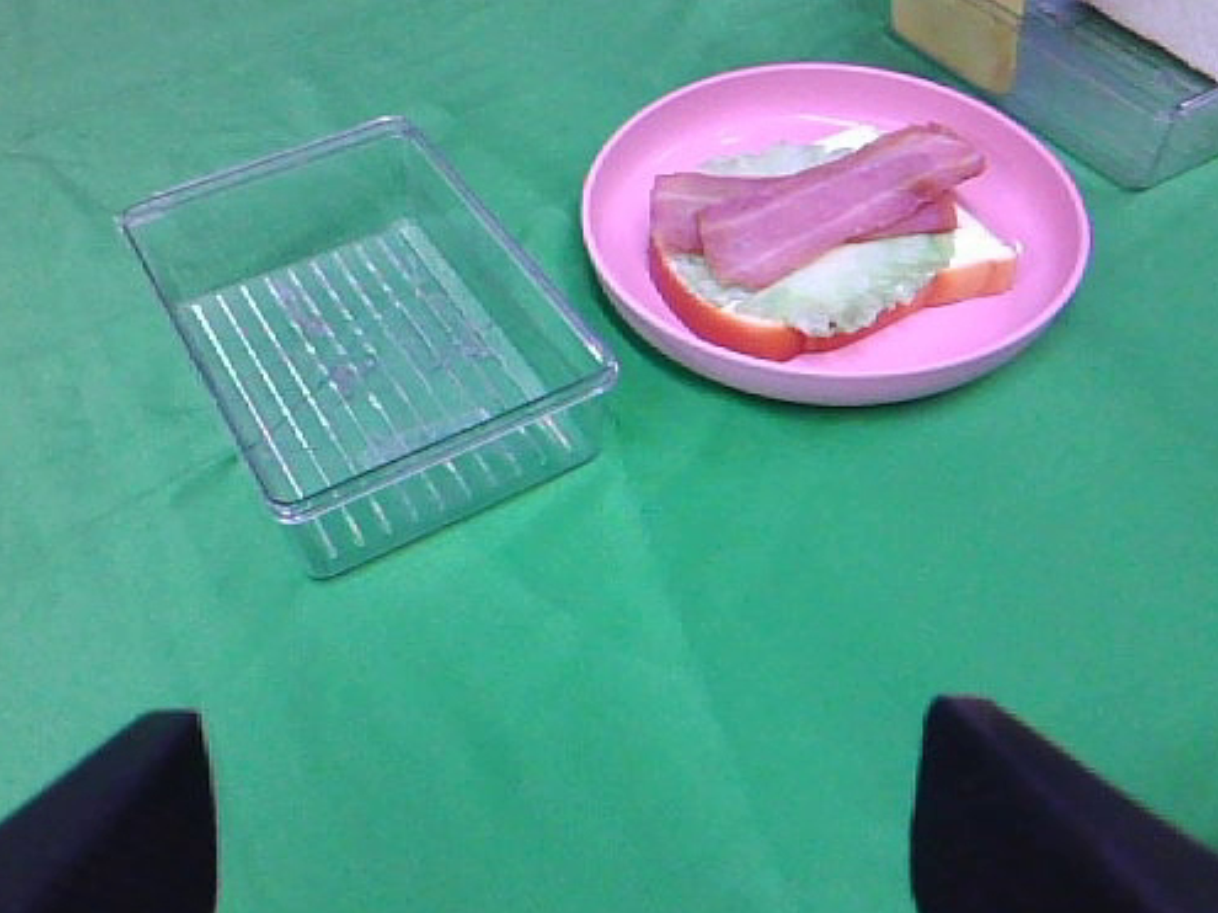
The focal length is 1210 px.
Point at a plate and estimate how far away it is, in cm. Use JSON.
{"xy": [741, 111], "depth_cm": 58.4}
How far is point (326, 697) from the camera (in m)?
0.406
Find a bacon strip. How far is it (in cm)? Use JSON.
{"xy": [778, 227], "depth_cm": 50.6}
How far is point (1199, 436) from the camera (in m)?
0.468
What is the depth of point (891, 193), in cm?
51.2
